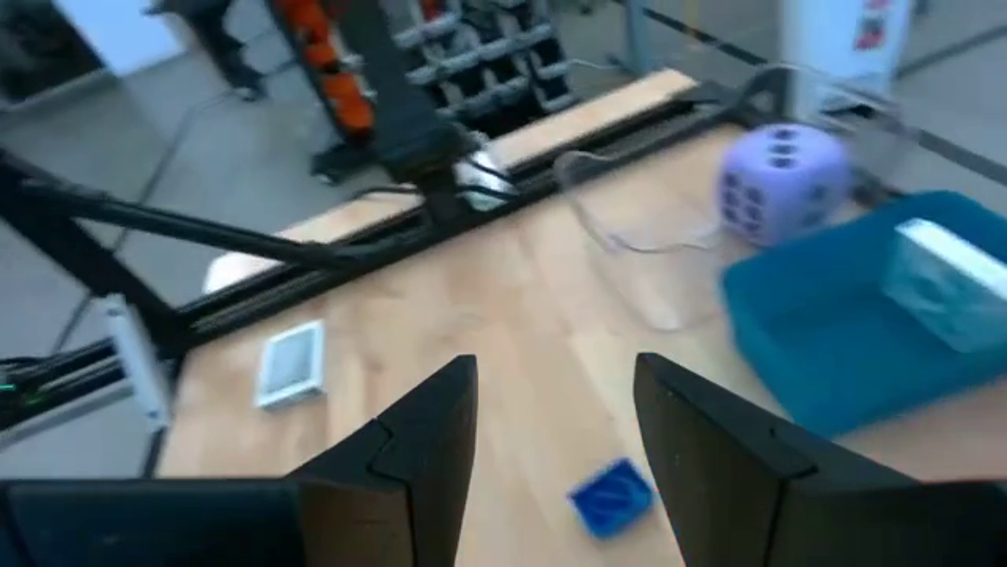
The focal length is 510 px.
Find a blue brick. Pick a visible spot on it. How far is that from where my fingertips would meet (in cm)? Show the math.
Where the fingertips would meet: pixel (555, 373), depth ≈ 10.9 cm
Blue brick: pixel (611, 495), depth ≈ 33.1 cm
Forward = object depth − fingertip depth = 33.1 − 10.9 = 22.2 cm
Right of the fingertips ≈ 5.8 cm
Down from the fingertips ≈ 11.8 cm
Distance = √(forward² + right² + down²) = √(22.2² + 5.8² + 11.8²) = 25.8 cm
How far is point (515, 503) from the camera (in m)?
0.367
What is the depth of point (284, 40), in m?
2.308
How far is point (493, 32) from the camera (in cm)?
205.5
